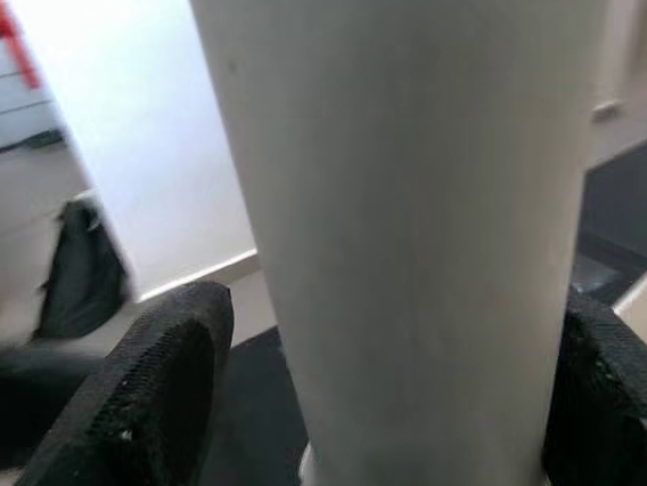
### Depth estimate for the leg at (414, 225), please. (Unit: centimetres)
4.8 cm

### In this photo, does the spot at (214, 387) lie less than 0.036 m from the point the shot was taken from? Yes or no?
no

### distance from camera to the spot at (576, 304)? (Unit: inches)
2.9 in

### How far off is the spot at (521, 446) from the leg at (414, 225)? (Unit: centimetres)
3.9 cm

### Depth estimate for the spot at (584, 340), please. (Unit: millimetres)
67 mm

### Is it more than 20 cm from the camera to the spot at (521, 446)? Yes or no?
no

